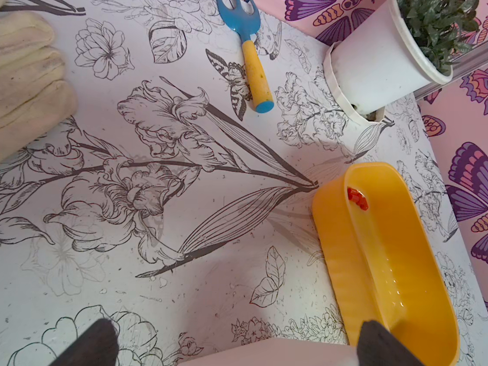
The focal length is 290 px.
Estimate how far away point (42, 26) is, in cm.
25.2
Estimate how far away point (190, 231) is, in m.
0.283
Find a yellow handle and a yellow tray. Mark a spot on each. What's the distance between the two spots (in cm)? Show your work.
Yellow handle: pixel (263, 99), depth ≈ 37.3 cm
Yellow tray: pixel (385, 275), depth ≈ 43.8 cm
Difference across the image ≈ 29.9 cm
Depth difference = 43.8 - 37.3 = 6.5 cm
Straight-line distance = √(difference across the image² + depth difference²) = √(29.9² + 6.5²) = 30.6 cm
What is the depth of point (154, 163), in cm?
28.5
